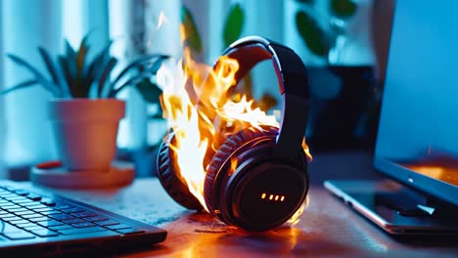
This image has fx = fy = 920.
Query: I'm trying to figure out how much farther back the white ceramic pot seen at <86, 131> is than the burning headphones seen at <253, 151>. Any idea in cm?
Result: approx. 41 centimeters
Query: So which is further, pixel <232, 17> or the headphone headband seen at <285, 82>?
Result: pixel <232, 17>
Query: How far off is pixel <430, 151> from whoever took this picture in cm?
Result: approx. 103 centimeters
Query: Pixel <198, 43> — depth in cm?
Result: approx. 160 centimeters
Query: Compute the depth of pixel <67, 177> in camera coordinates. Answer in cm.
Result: approx. 128 centimeters
